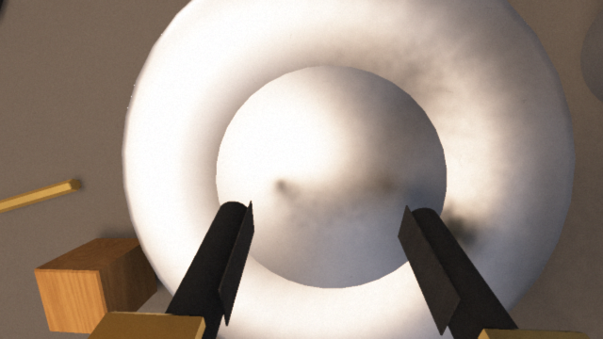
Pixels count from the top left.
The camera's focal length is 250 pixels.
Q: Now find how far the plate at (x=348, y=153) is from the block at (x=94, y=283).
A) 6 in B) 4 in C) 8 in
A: A
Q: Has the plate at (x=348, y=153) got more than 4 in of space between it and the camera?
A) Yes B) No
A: A
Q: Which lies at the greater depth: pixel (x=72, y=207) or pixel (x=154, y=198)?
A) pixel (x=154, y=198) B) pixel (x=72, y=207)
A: B
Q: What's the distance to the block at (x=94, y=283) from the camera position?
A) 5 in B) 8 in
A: A
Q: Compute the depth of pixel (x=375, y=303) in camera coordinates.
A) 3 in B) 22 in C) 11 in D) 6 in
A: D
